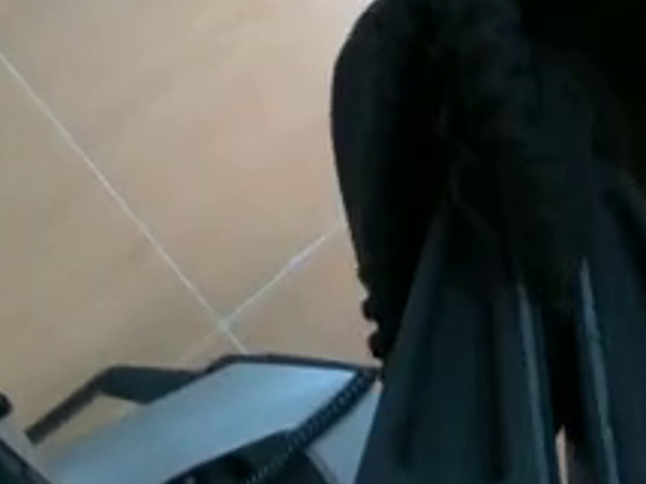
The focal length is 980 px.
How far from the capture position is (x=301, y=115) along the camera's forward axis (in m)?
1.293

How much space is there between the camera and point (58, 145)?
1.340 metres

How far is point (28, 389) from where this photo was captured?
1.276m

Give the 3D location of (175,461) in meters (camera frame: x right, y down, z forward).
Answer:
(-0.136, 0.211, 0.968)

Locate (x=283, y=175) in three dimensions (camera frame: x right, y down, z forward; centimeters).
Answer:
(-4.5, -8.6, 127.9)

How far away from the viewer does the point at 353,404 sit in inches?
37.31

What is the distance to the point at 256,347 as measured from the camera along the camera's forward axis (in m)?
1.236

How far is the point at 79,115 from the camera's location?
1.344m

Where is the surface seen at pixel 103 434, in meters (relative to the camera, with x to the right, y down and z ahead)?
(-0.211, 0.190, 1.004)

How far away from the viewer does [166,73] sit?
4.390 ft

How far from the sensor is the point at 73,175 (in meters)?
1.327

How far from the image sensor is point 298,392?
37.77 inches
